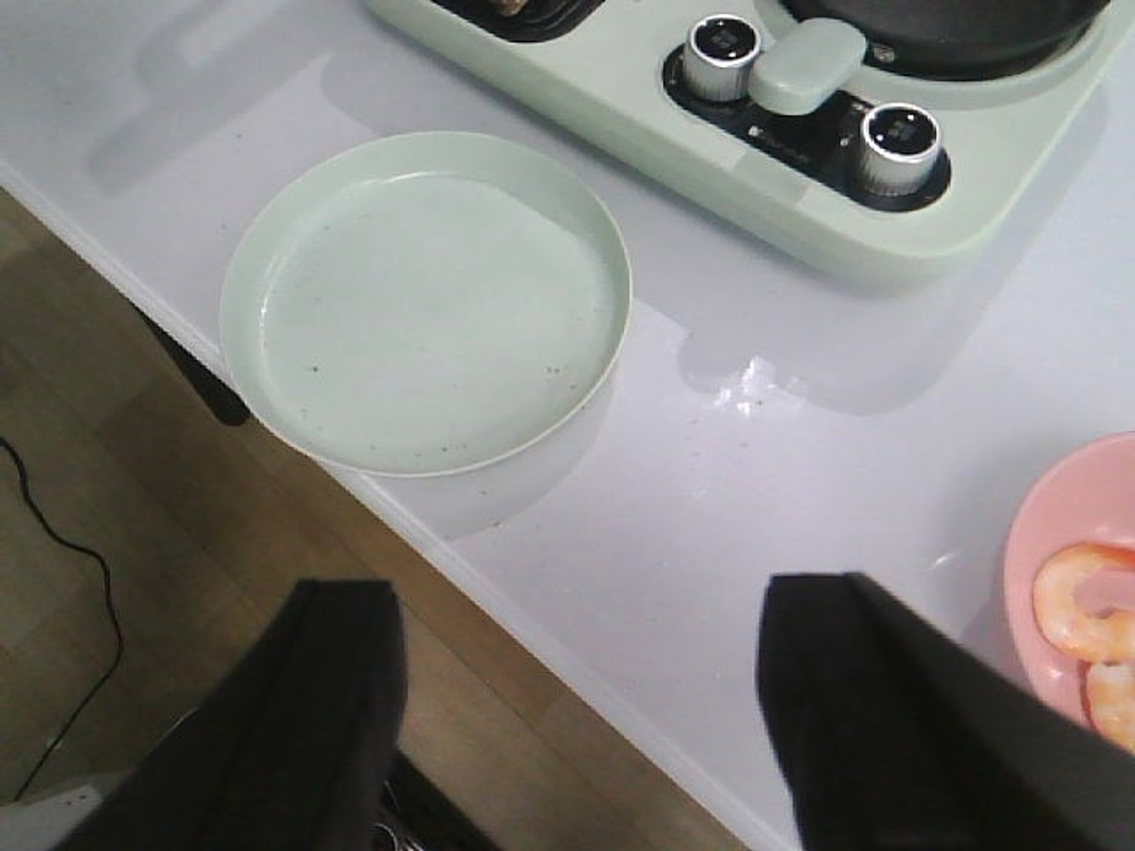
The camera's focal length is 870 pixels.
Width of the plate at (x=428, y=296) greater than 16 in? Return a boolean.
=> False
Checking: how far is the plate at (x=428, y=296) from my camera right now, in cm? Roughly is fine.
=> 41 cm.
